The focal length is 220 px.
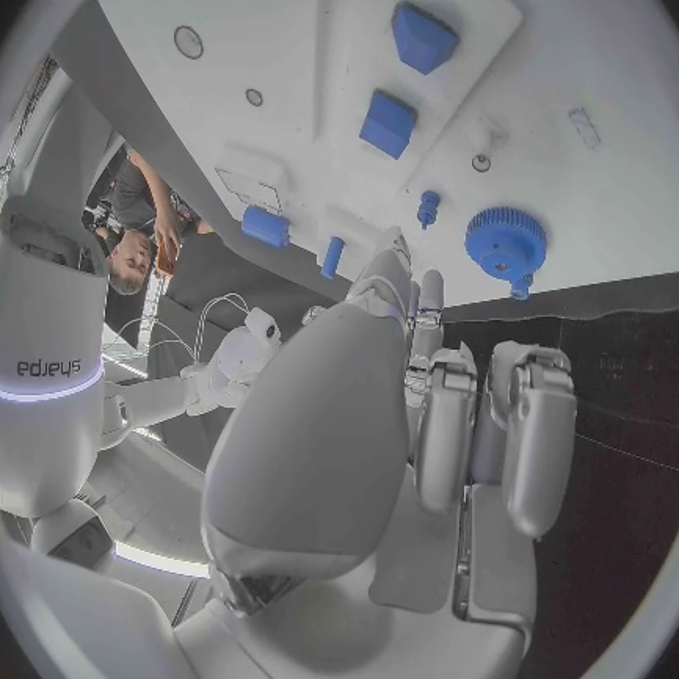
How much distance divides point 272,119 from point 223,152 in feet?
0.281

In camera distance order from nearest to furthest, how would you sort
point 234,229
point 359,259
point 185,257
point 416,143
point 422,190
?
point 416,143 → point 422,190 → point 359,259 → point 234,229 → point 185,257

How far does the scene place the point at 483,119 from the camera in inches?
2.53

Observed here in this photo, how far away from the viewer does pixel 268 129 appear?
120 mm

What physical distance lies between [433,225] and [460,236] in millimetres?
24

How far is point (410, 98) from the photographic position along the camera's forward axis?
6.7cm

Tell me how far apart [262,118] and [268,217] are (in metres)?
0.145

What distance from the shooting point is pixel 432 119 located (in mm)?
73

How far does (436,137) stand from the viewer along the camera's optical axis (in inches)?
3.10

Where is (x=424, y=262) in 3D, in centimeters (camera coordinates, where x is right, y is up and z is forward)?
(9.5, 6.9, 22.1)

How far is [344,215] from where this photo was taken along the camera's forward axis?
0.192 meters

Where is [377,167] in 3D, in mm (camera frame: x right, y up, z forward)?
(23, 88, 117)

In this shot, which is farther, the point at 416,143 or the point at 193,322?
the point at 193,322

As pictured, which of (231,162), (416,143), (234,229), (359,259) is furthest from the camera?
(234,229)

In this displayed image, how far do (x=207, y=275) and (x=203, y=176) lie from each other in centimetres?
110.5

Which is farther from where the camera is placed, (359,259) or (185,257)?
(185,257)

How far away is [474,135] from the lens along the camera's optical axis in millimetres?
72

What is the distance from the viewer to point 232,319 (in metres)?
1.220

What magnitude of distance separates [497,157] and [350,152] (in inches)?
3.46

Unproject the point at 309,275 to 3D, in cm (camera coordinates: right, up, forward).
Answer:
(-7.7, 13.1, 53.0)

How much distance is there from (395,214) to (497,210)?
0.277 ft

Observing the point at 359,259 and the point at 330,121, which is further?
the point at 359,259

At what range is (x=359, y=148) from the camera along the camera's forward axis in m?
0.108
